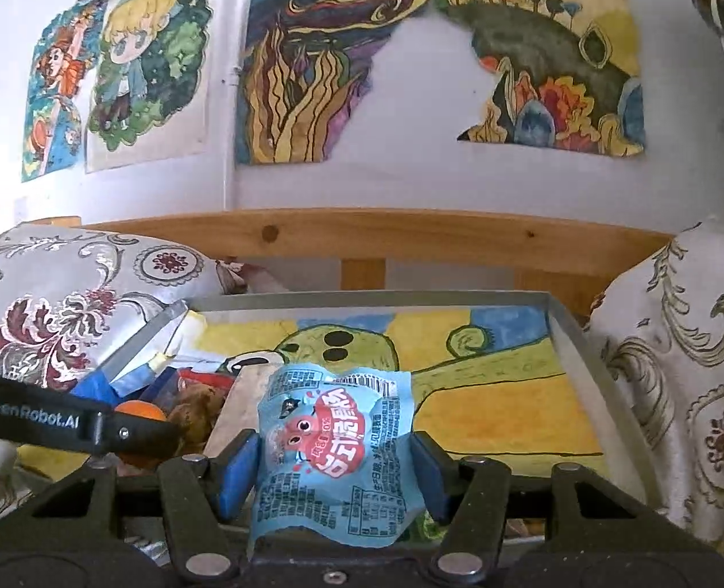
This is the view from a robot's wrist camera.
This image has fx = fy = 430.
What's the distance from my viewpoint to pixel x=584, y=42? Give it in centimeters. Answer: Pixel x=584, y=42 sits about 40.9 centimeters away.
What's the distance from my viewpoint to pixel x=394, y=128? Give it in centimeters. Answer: Pixel x=394, y=128 sits about 49.1 centimeters away.
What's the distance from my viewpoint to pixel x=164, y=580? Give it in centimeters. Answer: Pixel x=164, y=580 sits about 4.4 centimeters away.
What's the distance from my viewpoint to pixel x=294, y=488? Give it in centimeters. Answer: Pixel x=294, y=488 sits about 11.4 centimeters away.
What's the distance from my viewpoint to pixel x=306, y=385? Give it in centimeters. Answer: Pixel x=306, y=385 sits about 14.7 centimeters away.
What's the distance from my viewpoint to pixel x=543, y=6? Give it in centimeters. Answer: Pixel x=543, y=6 sits about 41.0 centimeters away.
